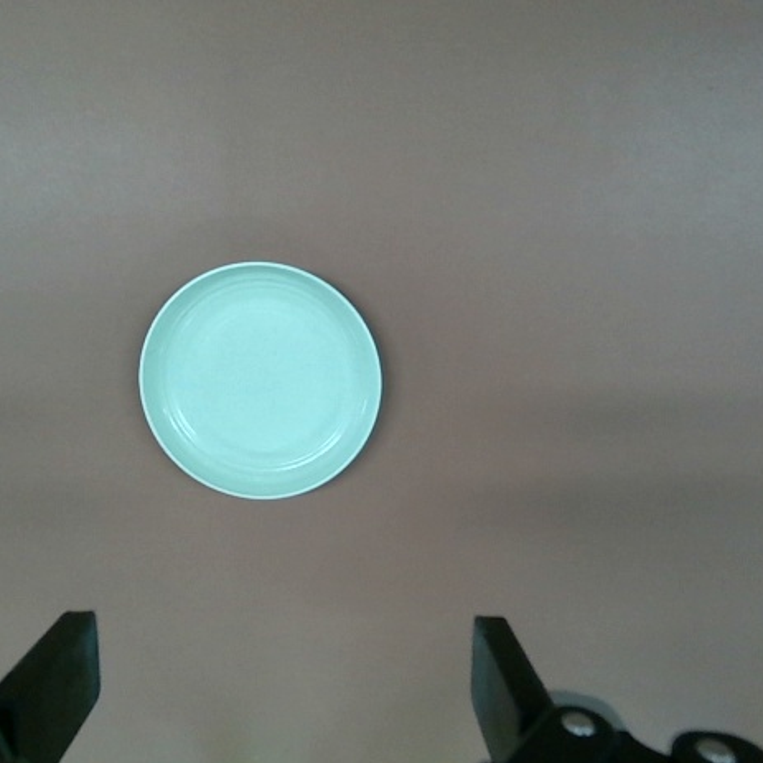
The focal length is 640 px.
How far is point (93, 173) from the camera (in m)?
0.514
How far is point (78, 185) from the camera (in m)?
0.517
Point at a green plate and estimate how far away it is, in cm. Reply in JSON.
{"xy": [257, 361], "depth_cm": 53.8}
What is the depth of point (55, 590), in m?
0.603
